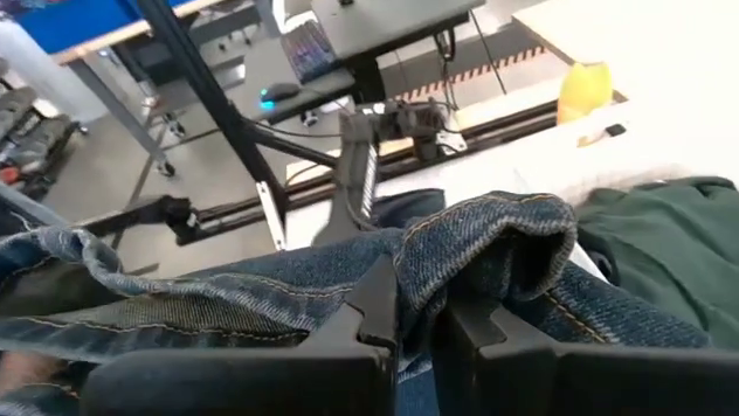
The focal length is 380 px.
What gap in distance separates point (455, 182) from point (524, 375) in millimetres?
817

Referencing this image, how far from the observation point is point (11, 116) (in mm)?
3180

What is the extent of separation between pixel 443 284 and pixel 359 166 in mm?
375

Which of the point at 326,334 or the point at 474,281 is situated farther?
the point at 474,281

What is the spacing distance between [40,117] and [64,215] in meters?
1.497

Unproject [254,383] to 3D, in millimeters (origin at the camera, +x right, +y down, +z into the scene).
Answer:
(-10, 16, 34)

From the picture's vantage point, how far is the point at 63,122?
353.6 cm

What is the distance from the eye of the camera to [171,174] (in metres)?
2.812

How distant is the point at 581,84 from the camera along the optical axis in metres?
0.686

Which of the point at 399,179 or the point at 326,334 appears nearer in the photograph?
the point at 326,334

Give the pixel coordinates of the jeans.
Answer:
(485,248)

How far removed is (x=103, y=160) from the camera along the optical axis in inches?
126.99

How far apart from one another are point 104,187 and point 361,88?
8.435ft

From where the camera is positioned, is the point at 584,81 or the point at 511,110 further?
the point at 511,110

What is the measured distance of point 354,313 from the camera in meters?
0.069

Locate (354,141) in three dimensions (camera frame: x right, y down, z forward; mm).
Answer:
(-18, -83, 473)

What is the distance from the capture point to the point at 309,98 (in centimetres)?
113.0

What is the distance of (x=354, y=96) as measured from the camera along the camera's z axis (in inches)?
50.73
